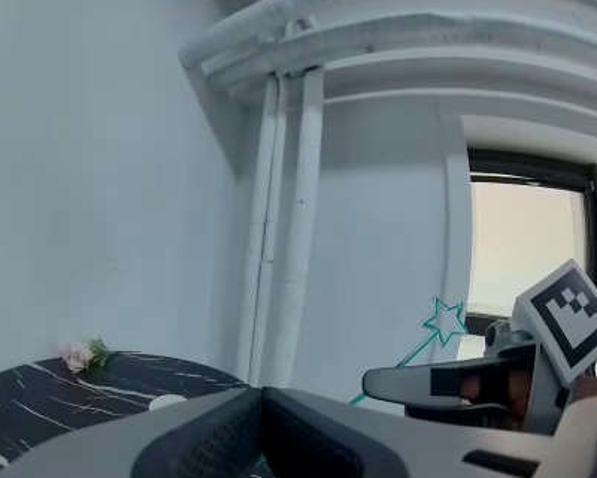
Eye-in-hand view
**Question:** I'm trying to figure out if pixel <300, 293> or pixel <344, 106> is closer to the camera. Which? Answer in a sentence.
**Answer:** It's pixel <300, 293>.

**Question:** please estimate depth for pixel <412, 404>
Tell me briefly.
**Answer:** 13.1 centimetres, roughly.

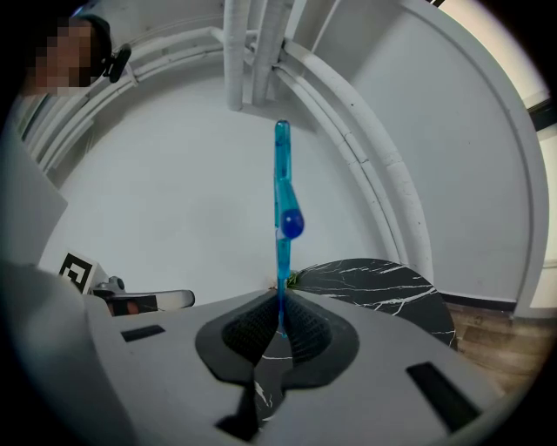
**Question:** I'm trying to figure out if pixel <211, 132> or pixel <359, 294> is closer to the camera. Which? Answer in a sentence.
**Answer:** It's pixel <359, 294>.

**Question:** please estimate depth for pixel <352, 219>
Tell me briefly.
**Answer:** 95.3 centimetres, roughly.

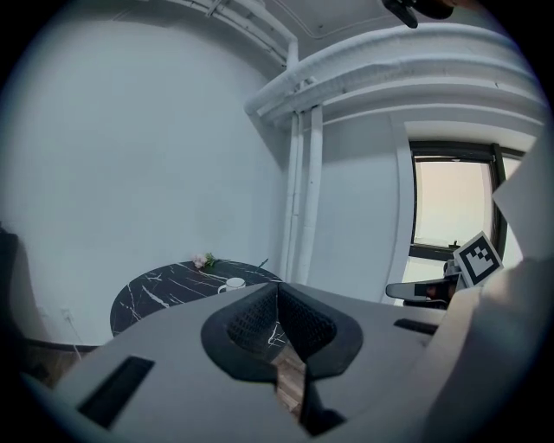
**Question:** please estimate depth for pixel <311, 122>
Tell me briefly.
**Answer:** 98.5 centimetres, roughly.

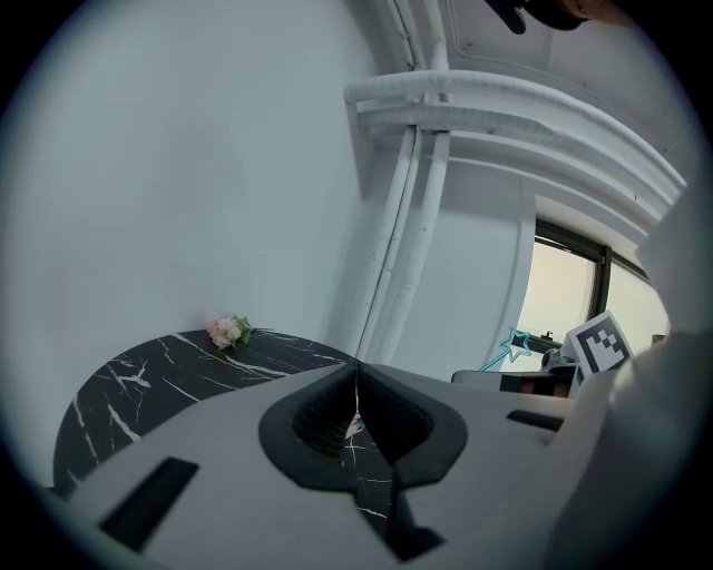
**Question:** please estimate depth for pixel <257, 222>
Tell me briefly.
**Answer:** 57.2 centimetres, roughly.

